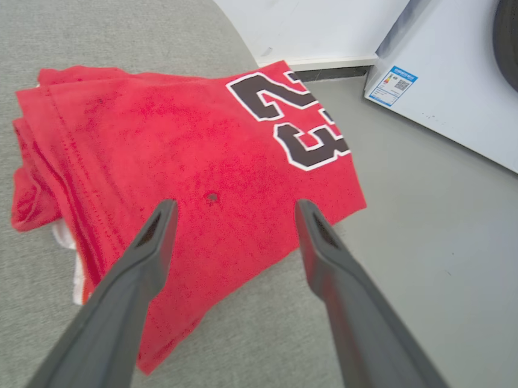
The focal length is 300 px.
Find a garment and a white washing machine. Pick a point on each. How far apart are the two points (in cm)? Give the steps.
Garment: pixel (185, 159), depth ≈ 19.1 cm
White washing machine: pixel (479, 98), depth ≈ 72.8 cm
Difference across the image ≈ 69.8 cm
Depth difference = 72.8 - 19.1 = 53.7 cm
Distance = √(difference across the image² + depth difference²) = √(69.8² + 53.7²) = 88.1 cm
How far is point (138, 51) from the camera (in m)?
0.27
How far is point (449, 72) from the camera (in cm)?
71.3
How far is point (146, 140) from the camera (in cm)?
18.8
